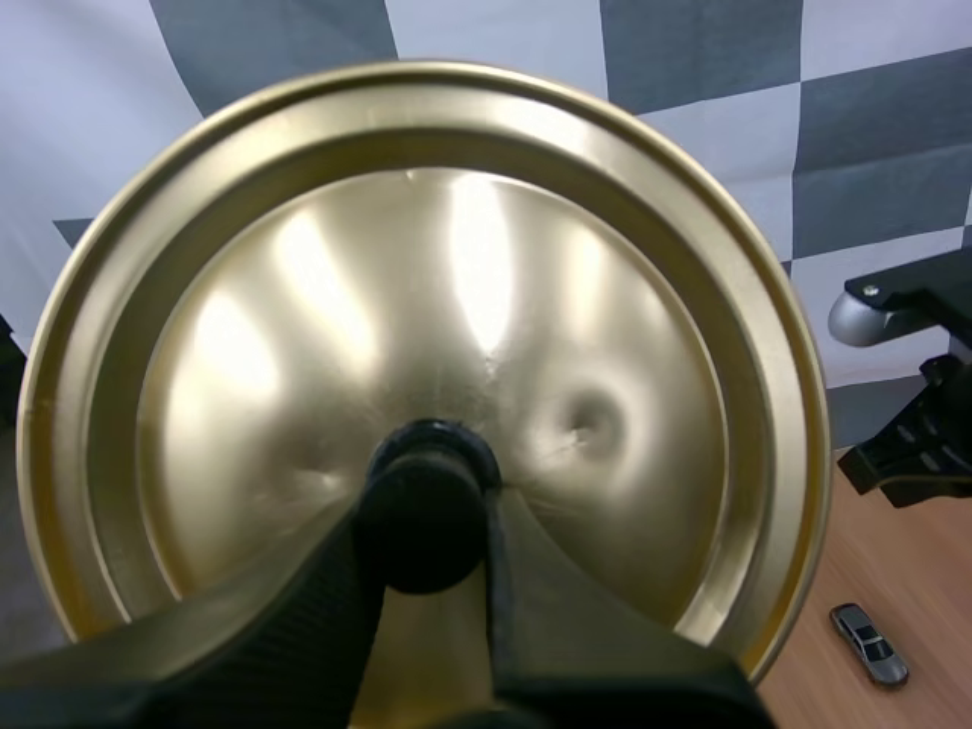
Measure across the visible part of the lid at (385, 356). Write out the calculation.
Physical size ≈ 18.1 cm
Edges: (36, 336), (820, 383)
Apparent size = √((820 - 36)² + (383 - 336)²) = 785 px
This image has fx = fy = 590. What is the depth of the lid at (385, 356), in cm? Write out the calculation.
Depth = focal length · physical size / apparent size = 590 · 18.1 / 785 = 13.6 cm
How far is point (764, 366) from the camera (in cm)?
13.8
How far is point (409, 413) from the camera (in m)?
0.144
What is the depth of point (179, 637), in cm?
6.3
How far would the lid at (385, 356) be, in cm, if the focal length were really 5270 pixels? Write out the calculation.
Depth = focal length · physical size / apparent size = 5270 · 18.1 / 785 = 121.5 cm
